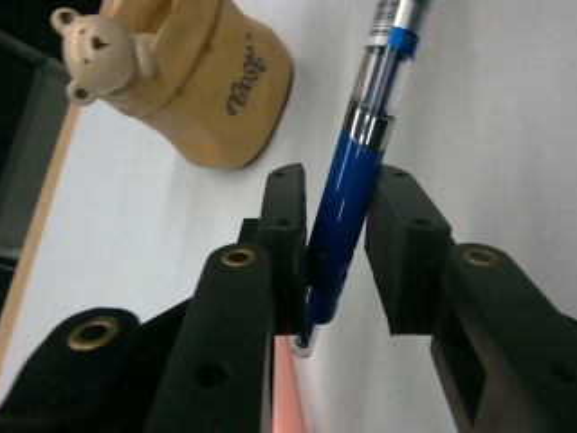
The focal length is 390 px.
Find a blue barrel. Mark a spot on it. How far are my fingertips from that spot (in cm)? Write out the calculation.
Where the fingertips would meet: at (325, 199), depth ≈ 10.8 cm
Blue barrel: at (350, 170), depth ≈ 9.5 cm
Ahead = object depth - fingertip depth = 9.5 - 10.8 = -1.3 cm
Right of the fingertips ≈ 0.6 cm
Down from the fingertips ≈ -0.7 cm
Total distance = √(ahead² + right² + down²) = √((-1.3)² + 0.6² + (-0.7)²) = 1.6 cm
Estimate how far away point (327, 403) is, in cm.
15.7
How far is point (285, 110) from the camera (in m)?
0.218
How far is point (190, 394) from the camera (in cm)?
4.9
